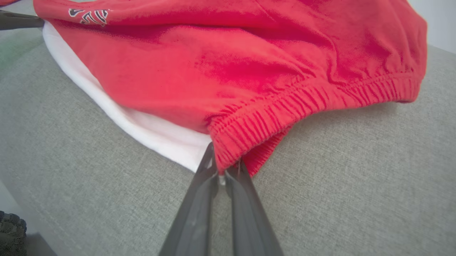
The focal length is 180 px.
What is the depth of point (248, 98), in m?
0.11
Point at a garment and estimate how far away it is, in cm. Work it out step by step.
Location: (232, 67)
Edge pixels: (102, 87), (419, 87)
Size in the image = 419 - 102 = 317 px
True size ≈ 22.9 cm
Distance = focal length × true size / size in the image = 180 × 22.9 / 317 = 13.0 cm
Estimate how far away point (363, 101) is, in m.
0.11
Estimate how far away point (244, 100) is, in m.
0.11
